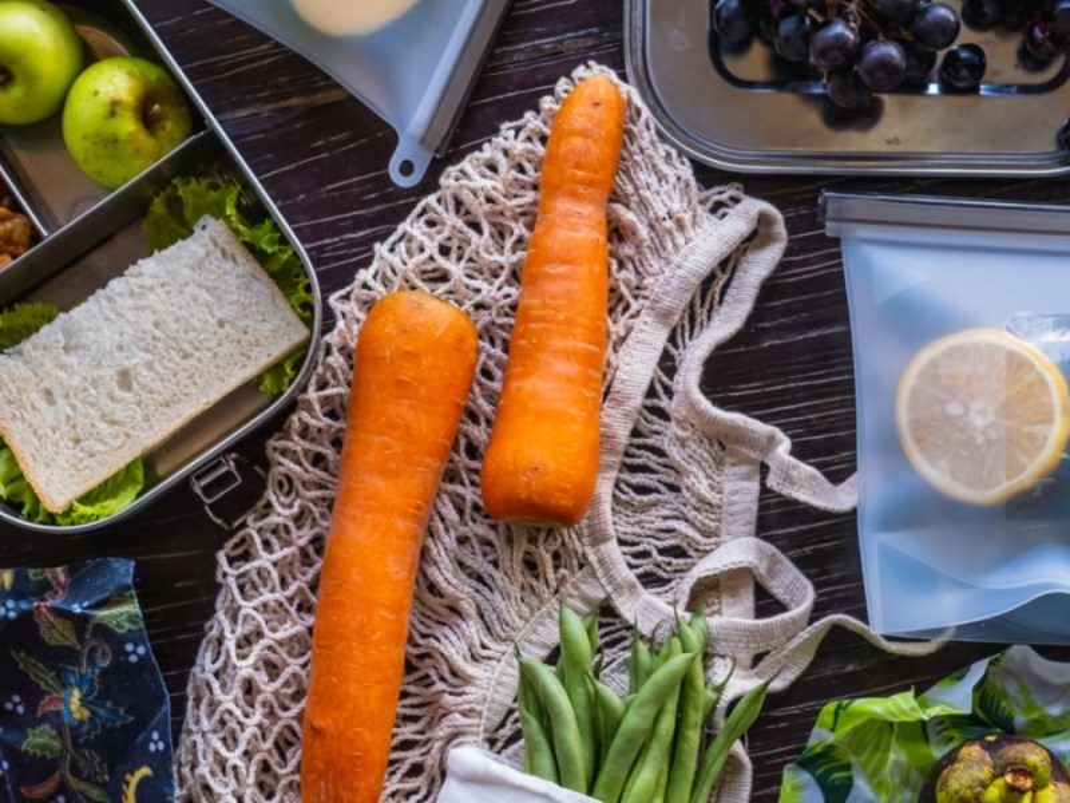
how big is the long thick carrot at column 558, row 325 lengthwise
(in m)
0.178 metres.

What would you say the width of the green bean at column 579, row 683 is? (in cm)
0.9 centimetres.

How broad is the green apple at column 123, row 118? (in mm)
51 millimetres.

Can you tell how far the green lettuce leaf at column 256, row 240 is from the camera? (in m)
0.776 metres.

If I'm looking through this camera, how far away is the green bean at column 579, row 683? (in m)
0.763 metres.

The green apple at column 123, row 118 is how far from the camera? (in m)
0.774 metres.

